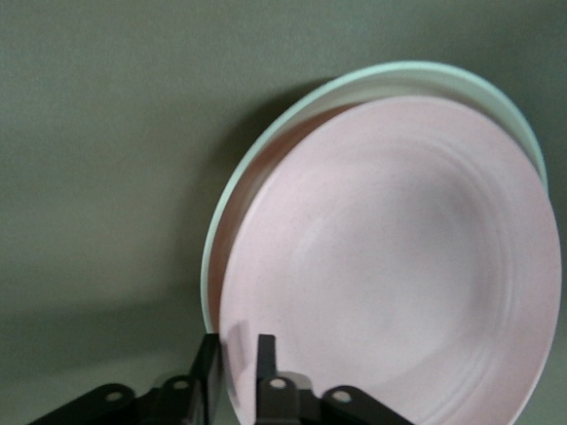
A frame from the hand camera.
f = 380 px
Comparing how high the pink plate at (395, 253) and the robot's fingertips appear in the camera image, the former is higher.
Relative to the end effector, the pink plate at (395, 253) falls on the right.
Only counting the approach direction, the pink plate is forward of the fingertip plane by 4 centimeters.
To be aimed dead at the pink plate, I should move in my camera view up.
